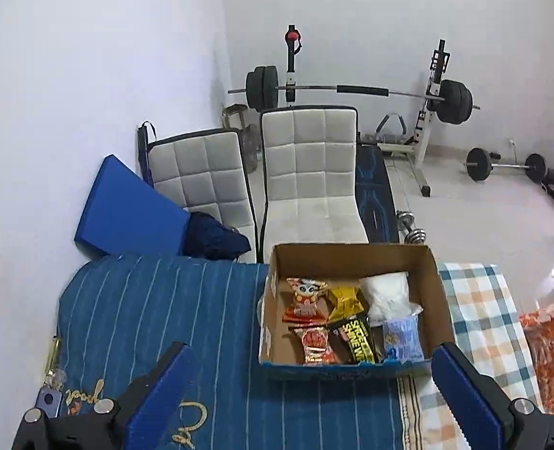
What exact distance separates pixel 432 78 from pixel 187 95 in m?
1.525

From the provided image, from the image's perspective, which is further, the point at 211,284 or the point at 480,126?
the point at 480,126

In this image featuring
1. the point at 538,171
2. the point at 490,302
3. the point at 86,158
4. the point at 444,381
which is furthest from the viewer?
the point at 538,171

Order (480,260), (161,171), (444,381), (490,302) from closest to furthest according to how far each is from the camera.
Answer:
(444,381) → (490,302) → (161,171) → (480,260)

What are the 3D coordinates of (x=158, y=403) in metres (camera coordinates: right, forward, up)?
(-0.042, 0.080, -0.058)

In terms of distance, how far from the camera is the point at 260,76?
164.8cm

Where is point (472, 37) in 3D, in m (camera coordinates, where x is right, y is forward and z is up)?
(1.362, 1.493, 1.462)

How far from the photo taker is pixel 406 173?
210.3 centimetres

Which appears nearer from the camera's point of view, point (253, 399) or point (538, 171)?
point (253, 399)

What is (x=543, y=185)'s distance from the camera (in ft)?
6.389

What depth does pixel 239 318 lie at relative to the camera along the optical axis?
598mm

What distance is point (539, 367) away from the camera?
1.724ft

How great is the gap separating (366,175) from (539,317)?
137.7 centimetres

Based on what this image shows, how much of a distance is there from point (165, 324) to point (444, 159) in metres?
2.519

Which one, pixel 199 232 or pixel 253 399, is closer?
pixel 253 399

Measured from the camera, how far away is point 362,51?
69.62 inches

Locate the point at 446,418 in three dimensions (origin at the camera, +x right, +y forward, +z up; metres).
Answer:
(0.311, 0.394, -0.359)

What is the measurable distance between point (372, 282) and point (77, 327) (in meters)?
0.688

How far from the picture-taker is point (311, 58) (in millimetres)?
1858

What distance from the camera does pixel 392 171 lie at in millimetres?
2125

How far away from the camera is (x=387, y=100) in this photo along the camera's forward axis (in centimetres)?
195.0

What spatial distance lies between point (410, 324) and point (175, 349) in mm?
489

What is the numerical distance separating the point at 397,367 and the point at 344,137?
3.077 feet
